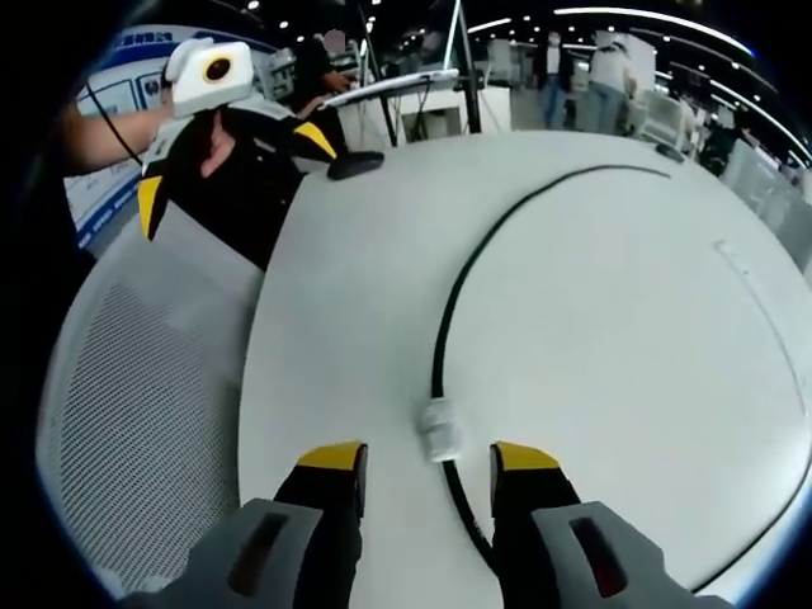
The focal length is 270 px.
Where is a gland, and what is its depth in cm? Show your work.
Position in the image: (440, 430)
Edges: (423, 433), (457, 426)
Apparent size = √((457 − 423)² + (433 − 426)²) = 35 px
Real size ≈ 1.7 cm
Depth = focal length × real size / apparent size = 270 × 1.7 / 35 = 13.1 cm
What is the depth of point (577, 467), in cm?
10.9
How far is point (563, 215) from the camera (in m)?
0.244
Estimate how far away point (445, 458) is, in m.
0.116
